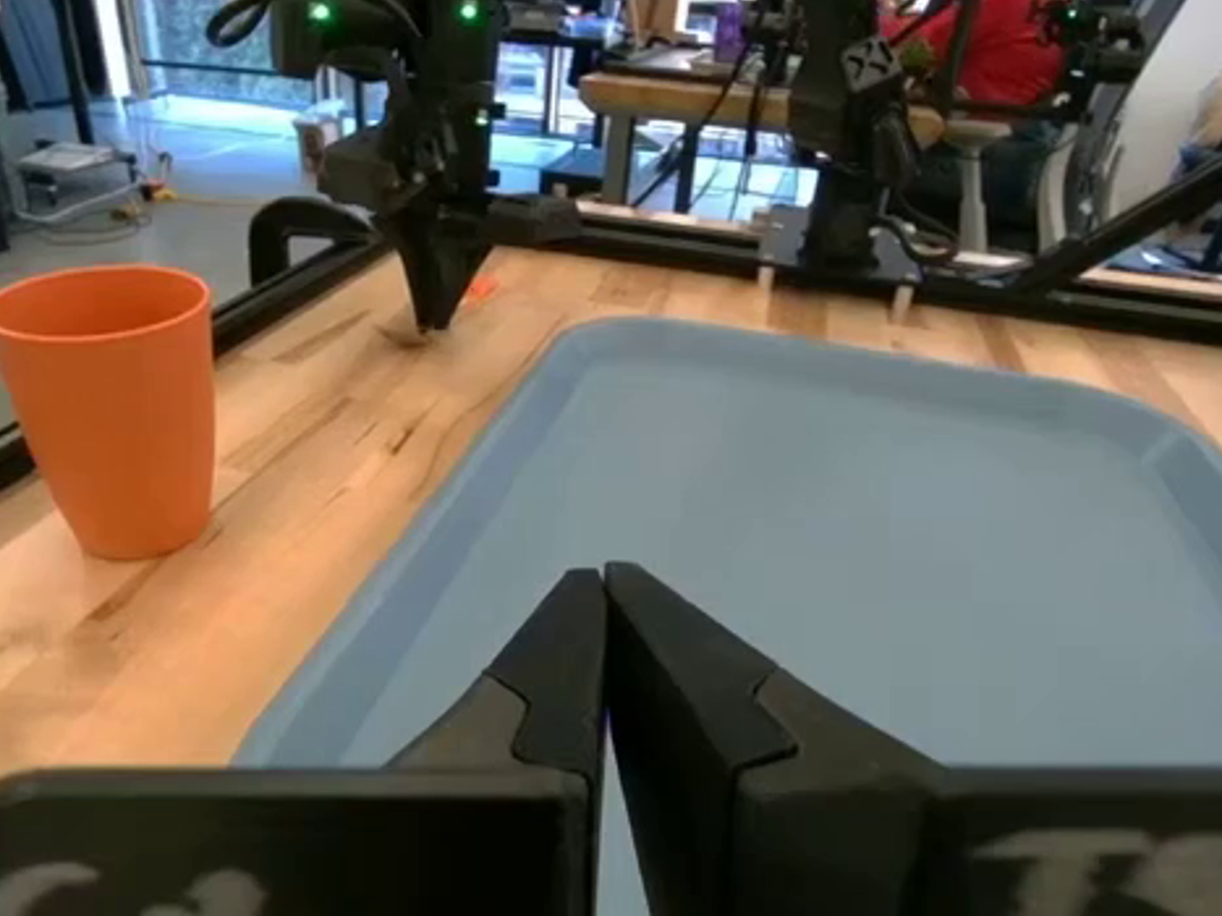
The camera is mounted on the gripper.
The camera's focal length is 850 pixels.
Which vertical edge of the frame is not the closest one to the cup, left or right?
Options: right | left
right
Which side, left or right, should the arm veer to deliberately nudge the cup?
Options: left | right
left
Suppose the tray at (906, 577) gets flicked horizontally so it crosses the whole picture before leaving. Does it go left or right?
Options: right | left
left
